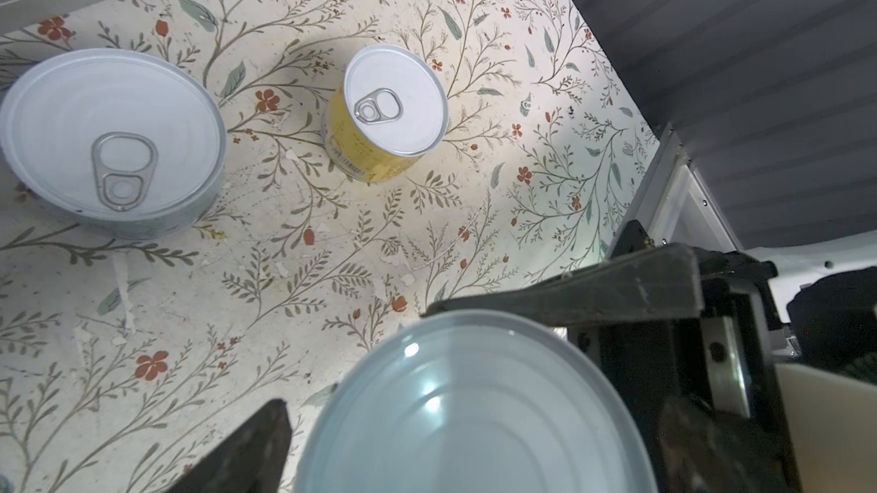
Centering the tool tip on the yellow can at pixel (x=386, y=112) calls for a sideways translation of 54 millimeters to the left.
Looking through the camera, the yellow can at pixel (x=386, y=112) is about 246 millimeters away.
